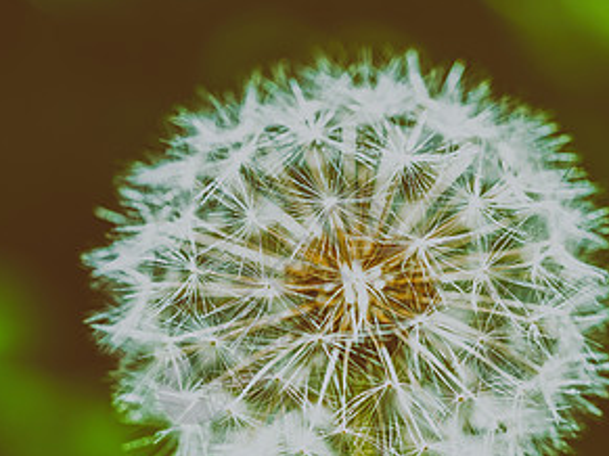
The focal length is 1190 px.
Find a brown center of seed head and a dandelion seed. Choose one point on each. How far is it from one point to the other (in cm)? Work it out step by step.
Brown center of seed head: at (358, 283), depth ≈ 9.9 cm
Dandelion seed: at (358, 300), depth ≈ 9.9 cm
Difference across the image ≈ 0.1 cm
Depth difference = 9.9 − 9.9 = 0.0 cm
Straight-line distance = √(difference across the image² + depth difference²) = √(0.1² + 0.0²) = 0.1 cm
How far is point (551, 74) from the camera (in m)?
0.13
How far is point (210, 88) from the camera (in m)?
0.12
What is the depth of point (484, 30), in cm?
12.7
